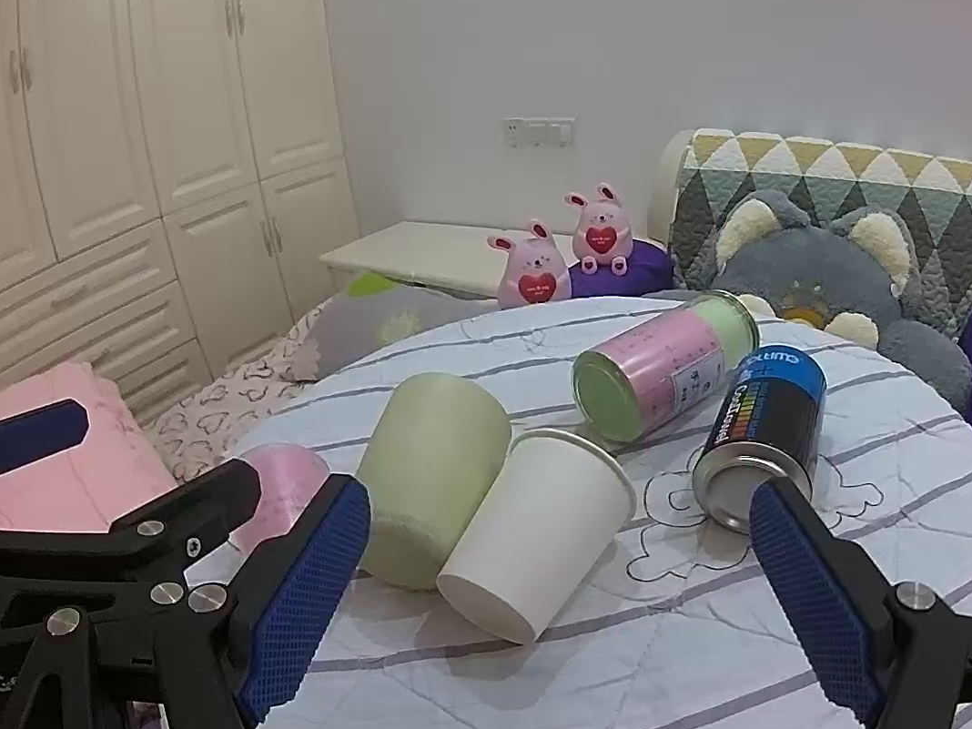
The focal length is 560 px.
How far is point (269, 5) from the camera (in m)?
1.546
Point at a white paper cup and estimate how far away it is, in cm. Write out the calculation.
Position in the image: (559, 499)
Opposite edges: (483, 499), (589, 570)
Size in pixels = √((589 − 483)² + (570 − 499)²) = 128 px
Real size ≈ 5.9 cm
Distance from the camera = focal length × real size ÷ size in pixels = 560 × 5.9 ÷ 128 = 25.8 cm
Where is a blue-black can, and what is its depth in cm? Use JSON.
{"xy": [766, 433], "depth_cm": 26.4}
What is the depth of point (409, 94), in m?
1.672
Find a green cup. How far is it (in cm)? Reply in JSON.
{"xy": [438, 445], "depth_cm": 27.7}
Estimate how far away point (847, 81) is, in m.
0.972
